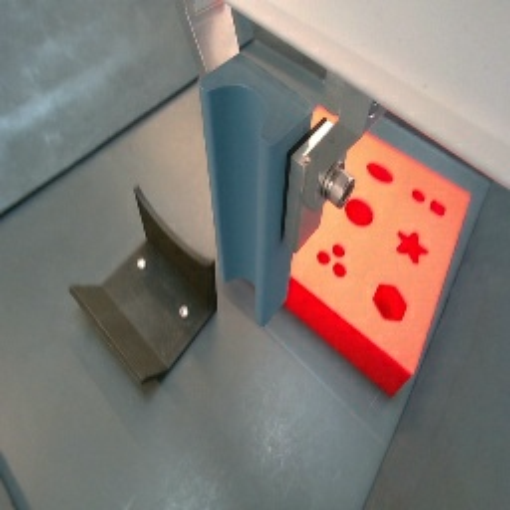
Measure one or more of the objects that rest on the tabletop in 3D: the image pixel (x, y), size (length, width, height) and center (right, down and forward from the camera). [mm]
red shape block: [369, 281], [232, 148, 50], [153, -7, 391] mm
black curved bracket: [158, 301], [117, 106, 60], [-120, 32, 336] mm

